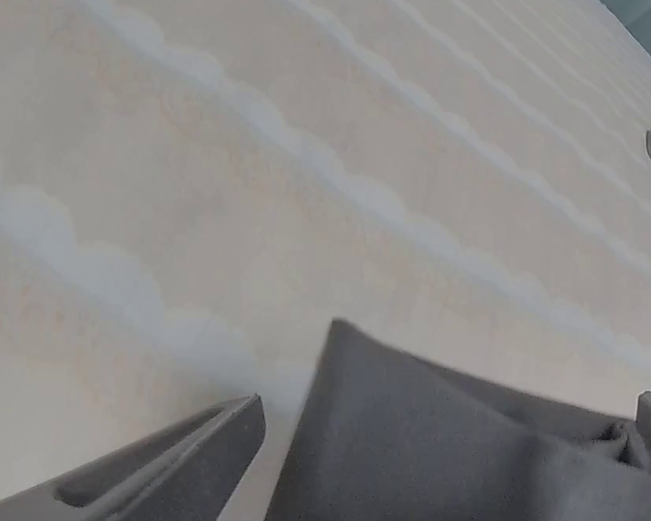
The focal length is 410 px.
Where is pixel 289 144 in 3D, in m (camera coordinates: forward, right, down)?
(0.147, -0.014, -0.041)

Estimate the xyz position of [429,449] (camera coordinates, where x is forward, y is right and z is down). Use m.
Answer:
(0.111, 0.027, 0.055)

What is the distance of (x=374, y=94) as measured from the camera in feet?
0.586

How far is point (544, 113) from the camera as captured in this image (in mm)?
253

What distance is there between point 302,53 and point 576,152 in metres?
0.209

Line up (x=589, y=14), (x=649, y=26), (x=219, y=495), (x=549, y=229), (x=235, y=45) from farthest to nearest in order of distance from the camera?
1. (x=649, y=26)
2. (x=589, y=14)
3. (x=549, y=229)
4. (x=235, y=45)
5. (x=219, y=495)

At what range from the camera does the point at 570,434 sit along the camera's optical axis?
13.1 centimetres

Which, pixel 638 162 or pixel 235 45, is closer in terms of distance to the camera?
pixel 235 45

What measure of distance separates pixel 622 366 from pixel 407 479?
0.483ft

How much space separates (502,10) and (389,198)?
0.297 meters

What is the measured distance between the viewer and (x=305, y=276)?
13.0 centimetres

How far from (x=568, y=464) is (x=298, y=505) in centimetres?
9.5

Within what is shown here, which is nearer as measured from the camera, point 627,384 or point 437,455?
point 437,455

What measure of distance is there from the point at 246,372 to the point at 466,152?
0.146 m

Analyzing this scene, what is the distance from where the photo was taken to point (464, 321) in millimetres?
146

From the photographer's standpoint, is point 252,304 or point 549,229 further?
point 549,229

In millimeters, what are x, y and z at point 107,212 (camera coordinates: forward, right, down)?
(112, -61, -12)

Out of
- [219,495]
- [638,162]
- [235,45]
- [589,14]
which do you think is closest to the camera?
[219,495]

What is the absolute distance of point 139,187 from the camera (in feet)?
0.390

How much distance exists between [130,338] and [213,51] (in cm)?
10.9

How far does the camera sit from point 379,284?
0.455 feet

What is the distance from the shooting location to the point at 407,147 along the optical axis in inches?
6.81

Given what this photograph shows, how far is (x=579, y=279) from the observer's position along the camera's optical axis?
18.8 cm
